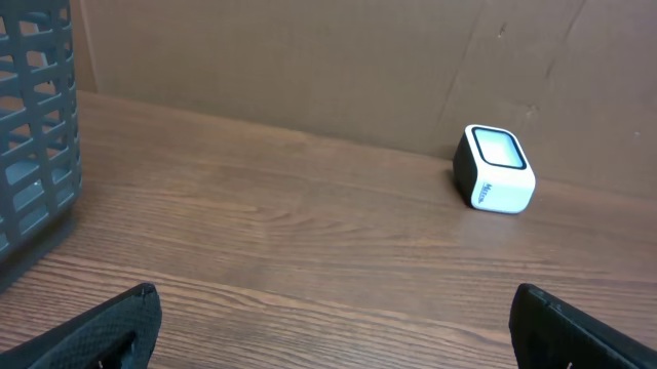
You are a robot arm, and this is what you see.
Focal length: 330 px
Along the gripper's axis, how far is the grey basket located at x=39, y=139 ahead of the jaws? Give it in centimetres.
Approximately 15.9 centimetres.
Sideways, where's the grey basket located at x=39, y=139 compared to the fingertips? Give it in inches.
8.3 inches left, roughly.
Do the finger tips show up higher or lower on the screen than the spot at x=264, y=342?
In the shot, the finger tips appear higher than the spot at x=264, y=342.
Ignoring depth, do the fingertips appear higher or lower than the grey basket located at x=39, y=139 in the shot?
The fingertips are lower in the shot.
